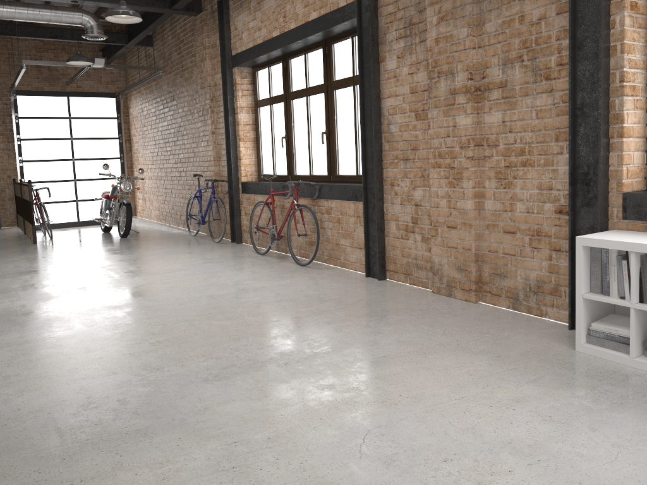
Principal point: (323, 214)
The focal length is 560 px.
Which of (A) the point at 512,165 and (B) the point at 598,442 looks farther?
(A) the point at 512,165

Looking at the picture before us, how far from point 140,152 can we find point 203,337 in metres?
9.74

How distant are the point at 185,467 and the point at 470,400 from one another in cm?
136

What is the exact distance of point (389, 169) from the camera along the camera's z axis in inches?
208

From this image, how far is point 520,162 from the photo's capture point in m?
4.02

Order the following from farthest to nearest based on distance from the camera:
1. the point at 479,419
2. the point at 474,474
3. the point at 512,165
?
the point at 512,165 > the point at 479,419 > the point at 474,474

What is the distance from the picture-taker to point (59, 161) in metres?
12.7

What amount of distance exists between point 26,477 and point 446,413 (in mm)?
1776

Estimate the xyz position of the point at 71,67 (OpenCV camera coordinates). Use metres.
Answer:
(-5.72, -3.34, 12.71)

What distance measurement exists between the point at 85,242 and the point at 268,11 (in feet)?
16.5

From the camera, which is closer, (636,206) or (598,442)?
(598,442)

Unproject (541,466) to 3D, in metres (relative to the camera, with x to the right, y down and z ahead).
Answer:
(0.83, 0.96, 2.12)

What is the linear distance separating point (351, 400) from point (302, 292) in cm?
233

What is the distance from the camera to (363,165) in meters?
5.49

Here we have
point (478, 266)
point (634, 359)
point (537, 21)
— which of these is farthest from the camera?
point (478, 266)

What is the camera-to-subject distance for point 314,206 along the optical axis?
21.3ft

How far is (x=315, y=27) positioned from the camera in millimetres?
6124

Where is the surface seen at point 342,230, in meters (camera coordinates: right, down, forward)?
(0.21, 0.18, 6.05)

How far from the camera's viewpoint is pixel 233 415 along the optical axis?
2656 millimetres

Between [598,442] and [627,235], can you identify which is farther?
[627,235]

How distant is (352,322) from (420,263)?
47.1 inches

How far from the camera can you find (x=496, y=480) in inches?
80.4

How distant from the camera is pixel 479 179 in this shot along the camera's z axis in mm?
4371
